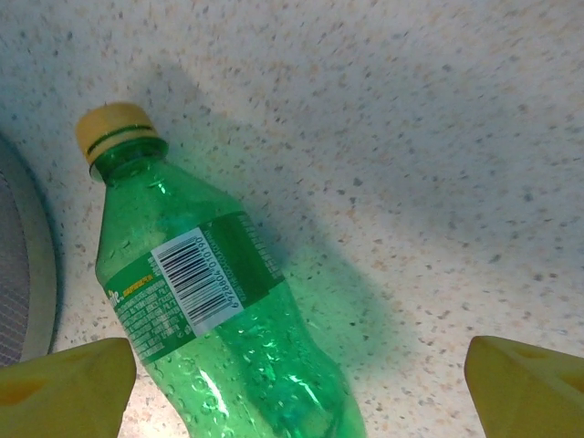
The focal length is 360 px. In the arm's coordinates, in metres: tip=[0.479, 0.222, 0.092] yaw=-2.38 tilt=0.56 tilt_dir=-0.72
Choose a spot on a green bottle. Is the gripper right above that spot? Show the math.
Green bottle: at (219, 310)
Where the gripper would land: (304, 328)
Gap right in the picture ~ -0.026 m
Gap up in the picture ~ 0.009 m
Picture right, in the arm's axes = (cos(yaw), sin(yaw)) = (cos(-2.38), sin(-2.38)) = (-0.724, -0.690)
Picture up, in the arm's axes = (-sin(yaw), cos(yaw)) = (0.690, -0.724)
Move = gap right * picture right + gap up * picture up = -0.026 * (-0.724, -0.690) + 0.009 * (0.690, -0.724) = (0.025, 0.011) m
New position = tip + move = (0.479, 0.222) + (0.025, 0.011) = (0.504, 0.233) m
Distance to move = sqrt(0.025**2 + 0.011**2) = 0.027 m
Lined up (within 0.02 m)? 0.027 >= 0.02, so no
